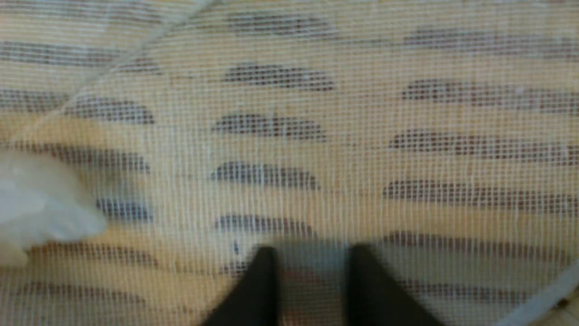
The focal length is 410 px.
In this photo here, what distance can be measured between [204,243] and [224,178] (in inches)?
0.78

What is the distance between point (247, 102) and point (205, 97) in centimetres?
1.2

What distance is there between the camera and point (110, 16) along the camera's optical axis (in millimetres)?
110

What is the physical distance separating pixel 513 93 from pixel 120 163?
0.351 feet

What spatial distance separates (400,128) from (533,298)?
0.199ft

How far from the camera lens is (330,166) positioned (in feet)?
0.37

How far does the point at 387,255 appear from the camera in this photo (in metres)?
0.12

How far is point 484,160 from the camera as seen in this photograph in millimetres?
110

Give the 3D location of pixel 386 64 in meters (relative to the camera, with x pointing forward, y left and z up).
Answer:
(0.107, -0.023, 0.027)

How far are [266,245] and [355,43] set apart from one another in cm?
6.0

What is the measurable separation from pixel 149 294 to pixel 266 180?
0.05 metres

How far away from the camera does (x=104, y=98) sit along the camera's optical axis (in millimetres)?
113

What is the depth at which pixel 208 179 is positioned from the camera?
11.5 centimetres

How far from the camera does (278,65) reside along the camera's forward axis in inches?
4.29

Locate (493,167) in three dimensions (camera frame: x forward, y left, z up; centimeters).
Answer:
(11.0, -5.2, 0.1)

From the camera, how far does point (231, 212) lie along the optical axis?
116 mm

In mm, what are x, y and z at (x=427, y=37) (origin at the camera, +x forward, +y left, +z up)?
(105, -33, 34)

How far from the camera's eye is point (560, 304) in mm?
114
